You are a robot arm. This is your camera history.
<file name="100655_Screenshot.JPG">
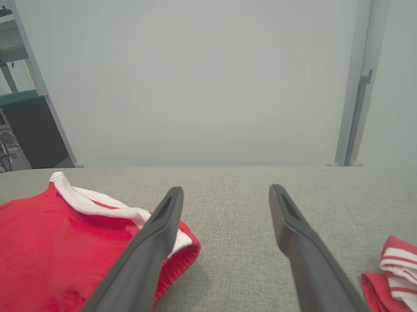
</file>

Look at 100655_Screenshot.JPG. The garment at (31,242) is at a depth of 23.0cm.
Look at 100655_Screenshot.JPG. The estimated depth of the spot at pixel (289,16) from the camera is 51.1cm.
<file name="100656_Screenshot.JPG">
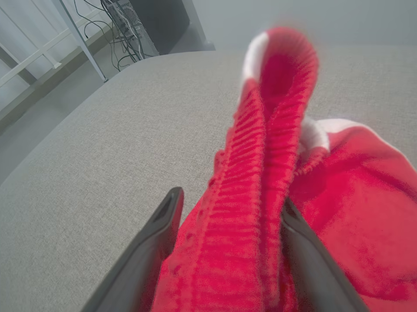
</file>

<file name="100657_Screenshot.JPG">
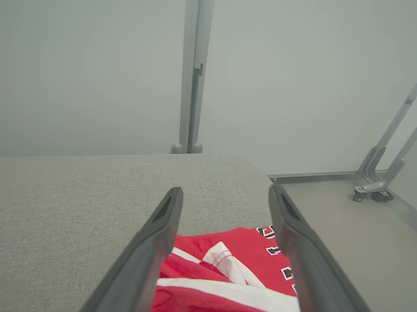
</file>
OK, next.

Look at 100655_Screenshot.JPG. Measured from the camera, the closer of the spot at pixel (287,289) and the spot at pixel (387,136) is the spot at pixel (287,289).
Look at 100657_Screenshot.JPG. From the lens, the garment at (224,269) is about 20.8cm away.
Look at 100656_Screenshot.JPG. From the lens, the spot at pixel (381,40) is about 41.2cm away.
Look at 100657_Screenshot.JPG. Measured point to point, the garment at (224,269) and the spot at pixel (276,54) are 64.0cm apart.
